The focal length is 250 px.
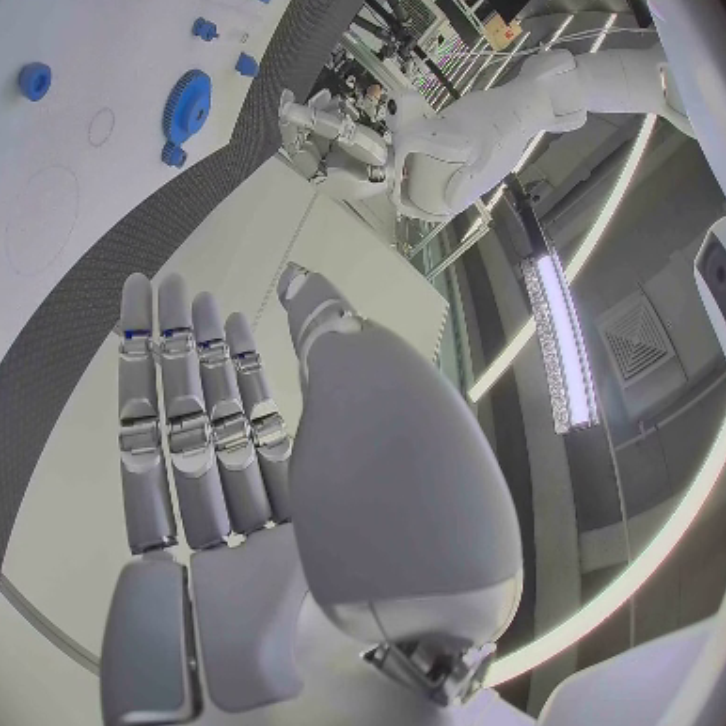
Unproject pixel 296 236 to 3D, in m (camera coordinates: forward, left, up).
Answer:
(0.997, 0.272, 0.434)

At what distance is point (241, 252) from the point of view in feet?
2.874

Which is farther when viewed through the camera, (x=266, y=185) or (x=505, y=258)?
(x=505, y=258)

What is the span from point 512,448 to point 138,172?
2.177 m

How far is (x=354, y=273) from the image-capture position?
3.696ft

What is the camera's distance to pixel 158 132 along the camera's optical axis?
0.474 feet

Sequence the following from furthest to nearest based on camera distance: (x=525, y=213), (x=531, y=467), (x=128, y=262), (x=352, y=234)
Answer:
(x=531, y=467) → (x=352, y=234) → (x=525, y=213) → (x=128, y=262)

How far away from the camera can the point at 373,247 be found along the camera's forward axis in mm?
1164

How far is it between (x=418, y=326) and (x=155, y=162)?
1.238 meters

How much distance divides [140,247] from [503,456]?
2170 millimetres

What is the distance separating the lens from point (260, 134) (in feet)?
1.383

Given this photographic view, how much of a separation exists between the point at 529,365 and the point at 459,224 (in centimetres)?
156.7

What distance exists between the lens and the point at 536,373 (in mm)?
1738

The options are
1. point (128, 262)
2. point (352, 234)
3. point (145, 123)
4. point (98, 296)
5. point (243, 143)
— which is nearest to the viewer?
point (145, 123)

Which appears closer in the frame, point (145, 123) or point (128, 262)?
point (145, 123)

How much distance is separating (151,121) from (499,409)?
7.398 ft

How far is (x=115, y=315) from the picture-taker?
22.9 cm

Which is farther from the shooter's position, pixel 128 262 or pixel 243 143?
pixel 243 143

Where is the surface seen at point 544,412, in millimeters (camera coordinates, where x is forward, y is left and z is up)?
(1612, -1334, -277)

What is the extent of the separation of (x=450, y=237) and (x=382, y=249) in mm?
1786

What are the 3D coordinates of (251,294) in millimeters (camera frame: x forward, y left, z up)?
(902, 428, 216)

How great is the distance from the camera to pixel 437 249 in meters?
2.592

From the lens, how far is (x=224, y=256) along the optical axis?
832 mm
